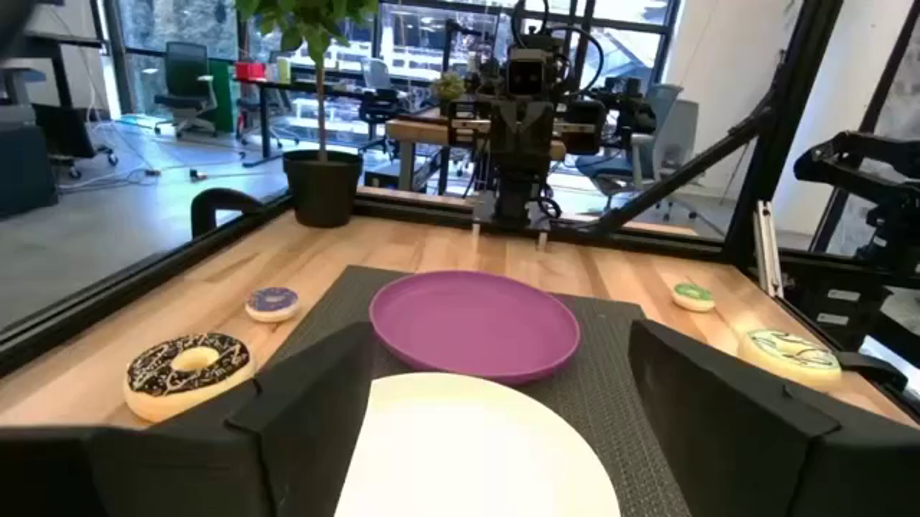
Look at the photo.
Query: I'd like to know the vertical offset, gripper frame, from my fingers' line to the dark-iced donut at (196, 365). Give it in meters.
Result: down by 0.125m
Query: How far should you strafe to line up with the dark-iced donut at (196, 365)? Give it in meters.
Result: left by 0.201m
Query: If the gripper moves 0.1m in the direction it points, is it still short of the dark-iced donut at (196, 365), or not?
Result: yes
